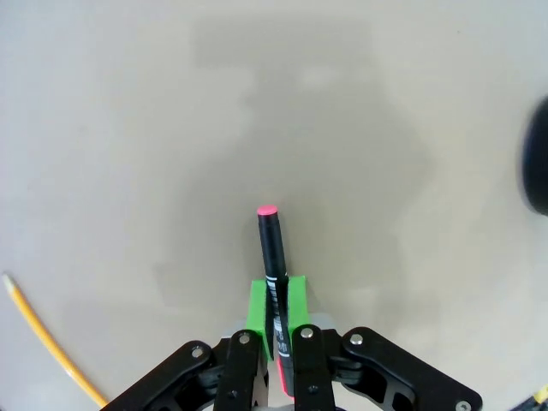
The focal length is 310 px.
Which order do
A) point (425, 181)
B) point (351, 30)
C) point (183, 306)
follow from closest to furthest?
point (351, 30) < point (425, 181) < point (183, 306)

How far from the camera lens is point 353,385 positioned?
0.097 meters

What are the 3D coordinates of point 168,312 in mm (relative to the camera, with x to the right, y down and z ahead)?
(-64, 60, 171)

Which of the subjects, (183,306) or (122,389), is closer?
(183,306)

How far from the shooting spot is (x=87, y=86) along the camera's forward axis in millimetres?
126

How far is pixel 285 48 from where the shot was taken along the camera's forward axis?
0.123m

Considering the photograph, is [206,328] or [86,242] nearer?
[86,242]

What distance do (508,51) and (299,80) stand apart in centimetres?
12.0

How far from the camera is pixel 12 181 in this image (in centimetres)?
14.1

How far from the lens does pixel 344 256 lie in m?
0.160

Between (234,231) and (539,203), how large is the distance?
183 mm

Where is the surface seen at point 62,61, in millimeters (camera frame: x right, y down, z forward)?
(-111, -78, 120)

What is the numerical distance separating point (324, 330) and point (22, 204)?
7.29 inches

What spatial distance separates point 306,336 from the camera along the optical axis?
10.3cm

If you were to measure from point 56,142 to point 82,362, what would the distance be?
169mm

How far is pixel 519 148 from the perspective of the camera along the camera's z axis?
13.8 cm

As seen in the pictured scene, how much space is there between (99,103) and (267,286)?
0.400 feet

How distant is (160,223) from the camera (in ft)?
0.497

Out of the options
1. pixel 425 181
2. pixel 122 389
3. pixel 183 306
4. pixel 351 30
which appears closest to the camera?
pixel 351 30

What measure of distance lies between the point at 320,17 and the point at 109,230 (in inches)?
5.93

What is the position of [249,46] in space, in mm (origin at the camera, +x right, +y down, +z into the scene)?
(-12, -72, 123)

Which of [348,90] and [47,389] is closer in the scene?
[348,90]

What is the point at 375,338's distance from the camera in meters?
0.099
